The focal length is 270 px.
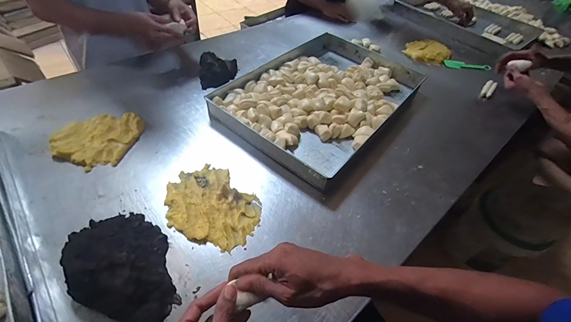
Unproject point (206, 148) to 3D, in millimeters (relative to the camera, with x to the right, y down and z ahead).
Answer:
(-199, -30, 678)

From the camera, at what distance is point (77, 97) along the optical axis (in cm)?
80.7

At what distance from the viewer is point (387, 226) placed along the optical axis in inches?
23.13

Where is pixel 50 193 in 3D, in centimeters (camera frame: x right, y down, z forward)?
(-48.8, 6.7, 56.2)

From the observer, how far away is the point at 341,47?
1.08 metres

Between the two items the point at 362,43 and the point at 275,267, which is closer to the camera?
the point at 275,267

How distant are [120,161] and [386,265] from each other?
621 mm

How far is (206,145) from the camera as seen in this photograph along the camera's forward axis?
0.69m

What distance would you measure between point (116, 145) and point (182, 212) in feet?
0.84

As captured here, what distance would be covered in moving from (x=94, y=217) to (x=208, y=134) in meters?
0.31

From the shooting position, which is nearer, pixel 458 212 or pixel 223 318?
pixel 223 318

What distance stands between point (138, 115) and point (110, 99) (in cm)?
14.7

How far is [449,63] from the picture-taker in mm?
1068

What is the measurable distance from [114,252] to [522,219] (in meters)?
1.39

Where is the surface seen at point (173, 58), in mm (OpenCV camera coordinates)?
(-397, -361, 957)

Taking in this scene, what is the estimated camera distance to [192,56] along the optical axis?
0.97 m

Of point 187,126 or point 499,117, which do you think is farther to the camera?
point 499,117

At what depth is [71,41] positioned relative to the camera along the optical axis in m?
0.91

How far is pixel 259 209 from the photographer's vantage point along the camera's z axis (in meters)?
0.57

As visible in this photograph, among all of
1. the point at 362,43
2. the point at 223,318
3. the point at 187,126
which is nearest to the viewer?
the point at 223,318

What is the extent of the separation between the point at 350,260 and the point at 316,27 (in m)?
1.17

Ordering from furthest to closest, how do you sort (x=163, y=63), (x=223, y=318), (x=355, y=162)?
(x=163, y=63) → (x=355, y=162) → (x=223, y=318)

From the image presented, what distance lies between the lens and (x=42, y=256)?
479mm
